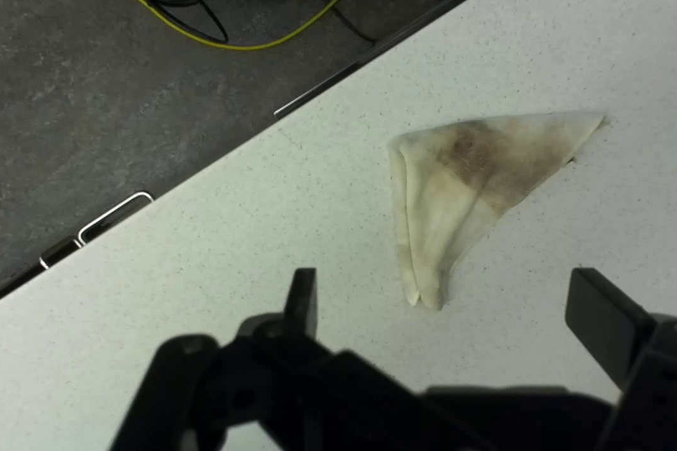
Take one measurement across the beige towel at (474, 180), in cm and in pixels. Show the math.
Real size ≈ 12.9 cm
Edges: (417, 130), (508, 210)
Size in pixels = sqrt((508 - 417)^2 + (210 - 130)^2) = 121 px
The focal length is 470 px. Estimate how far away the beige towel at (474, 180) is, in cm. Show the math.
Distance from the camera = focal length * real size / size in pixels = 470 * 12.9 / 121 = 50.1 cm
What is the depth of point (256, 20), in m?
1.291
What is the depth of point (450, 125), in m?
0.455
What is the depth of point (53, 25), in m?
1.244
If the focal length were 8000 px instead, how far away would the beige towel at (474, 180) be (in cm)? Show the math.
Distance from the camera = focal length * real size / size in pixels = 8000 * 12.9 / 121 = 852.9 cm
